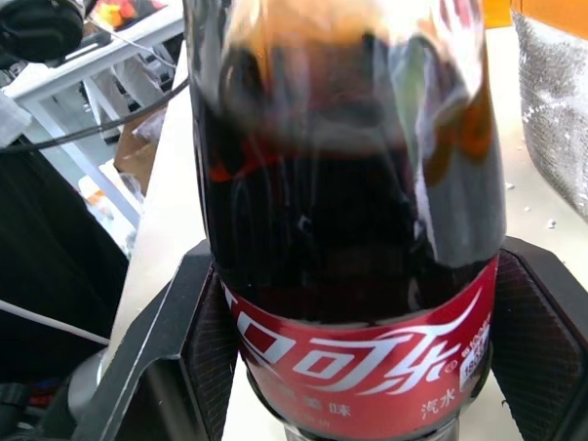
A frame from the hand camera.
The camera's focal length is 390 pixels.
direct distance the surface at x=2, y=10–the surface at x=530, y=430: 34.7 cm.
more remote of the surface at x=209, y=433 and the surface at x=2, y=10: The surface at x=2, y=10.
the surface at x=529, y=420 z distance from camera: 6.7 cm.
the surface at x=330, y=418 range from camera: 6.2 cm.
